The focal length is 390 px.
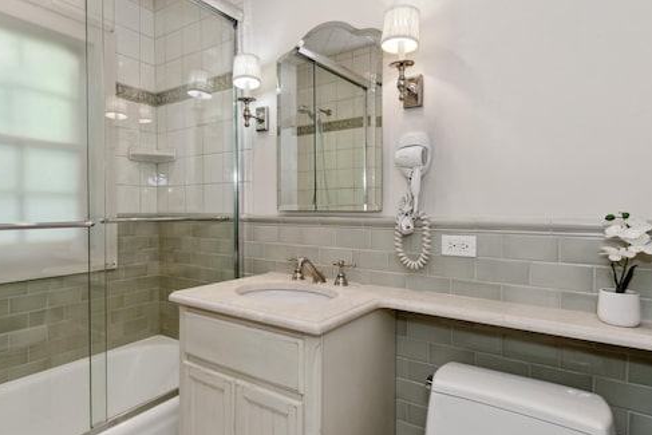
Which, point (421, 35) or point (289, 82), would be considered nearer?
point (421, 35)

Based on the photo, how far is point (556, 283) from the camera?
1.37 meters

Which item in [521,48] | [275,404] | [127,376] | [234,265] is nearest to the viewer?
[275,404]

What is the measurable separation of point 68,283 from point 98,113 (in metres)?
0.79

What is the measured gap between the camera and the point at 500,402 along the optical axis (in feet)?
3.64

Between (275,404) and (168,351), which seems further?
(168,351)

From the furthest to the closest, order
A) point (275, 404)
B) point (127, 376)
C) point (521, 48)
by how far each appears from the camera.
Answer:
point (127, 376) > point (521, 48) > point (275, 404)

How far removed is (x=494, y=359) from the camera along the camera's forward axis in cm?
144

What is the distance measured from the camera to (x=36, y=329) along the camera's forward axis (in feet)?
5.30

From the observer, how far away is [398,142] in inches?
64.4

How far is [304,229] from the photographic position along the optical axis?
1.89m

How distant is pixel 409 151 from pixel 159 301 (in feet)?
5.06

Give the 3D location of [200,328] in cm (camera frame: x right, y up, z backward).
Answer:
(-46, -40, -137)

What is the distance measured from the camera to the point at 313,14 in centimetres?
188

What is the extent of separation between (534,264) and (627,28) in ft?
2.49

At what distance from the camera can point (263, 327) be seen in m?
1.22

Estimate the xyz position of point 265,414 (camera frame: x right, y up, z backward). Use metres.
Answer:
(-0.19, -0.62, -1.21)

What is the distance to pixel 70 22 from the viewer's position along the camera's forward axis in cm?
164

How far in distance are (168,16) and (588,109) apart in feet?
6.41

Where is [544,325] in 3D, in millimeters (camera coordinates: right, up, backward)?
(619, -312, -1188)

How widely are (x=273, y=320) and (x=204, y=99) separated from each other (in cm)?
146

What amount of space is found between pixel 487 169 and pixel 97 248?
1.65 metres

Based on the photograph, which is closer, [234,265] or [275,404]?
[275,404]
